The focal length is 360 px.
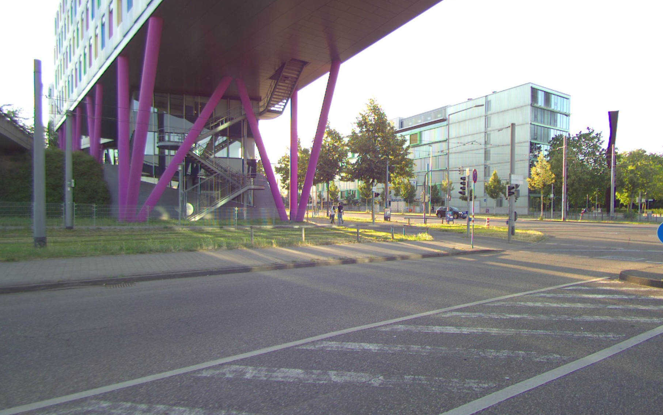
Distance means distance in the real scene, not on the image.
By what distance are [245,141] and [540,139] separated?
218 ft

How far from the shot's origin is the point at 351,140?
1640 inches

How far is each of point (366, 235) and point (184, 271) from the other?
1123cm

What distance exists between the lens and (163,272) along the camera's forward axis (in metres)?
8.42

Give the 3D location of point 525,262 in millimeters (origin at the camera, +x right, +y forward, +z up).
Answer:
(5576, 10221, -1518)

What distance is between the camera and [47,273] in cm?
766

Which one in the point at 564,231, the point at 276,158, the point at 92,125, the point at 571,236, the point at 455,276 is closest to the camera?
the point at 455,276

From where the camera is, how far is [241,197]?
3376 centimetres

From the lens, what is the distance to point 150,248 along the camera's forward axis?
11.3m

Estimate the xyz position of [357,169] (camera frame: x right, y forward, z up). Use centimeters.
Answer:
(288, 4011, 410)

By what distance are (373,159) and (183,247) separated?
94.2ft

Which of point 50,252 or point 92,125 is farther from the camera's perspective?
point 92,125

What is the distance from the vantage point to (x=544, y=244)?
15.9 meters

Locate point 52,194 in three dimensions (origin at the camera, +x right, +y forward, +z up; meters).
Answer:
(-21.57, 28.29, 0.95)

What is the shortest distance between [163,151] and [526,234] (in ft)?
117

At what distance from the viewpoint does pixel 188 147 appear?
31600 mm

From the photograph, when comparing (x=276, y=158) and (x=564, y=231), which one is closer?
(x=564, y=231)

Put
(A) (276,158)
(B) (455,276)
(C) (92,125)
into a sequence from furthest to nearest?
1. (A) (276,158)
2. (C) (92,125)
3. (B) (455,276)

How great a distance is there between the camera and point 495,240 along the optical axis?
1759 centimetres

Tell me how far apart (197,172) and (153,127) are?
550cm

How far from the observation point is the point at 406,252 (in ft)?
40.5

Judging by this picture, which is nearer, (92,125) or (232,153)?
(92,125)

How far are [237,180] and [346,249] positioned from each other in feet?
76.6
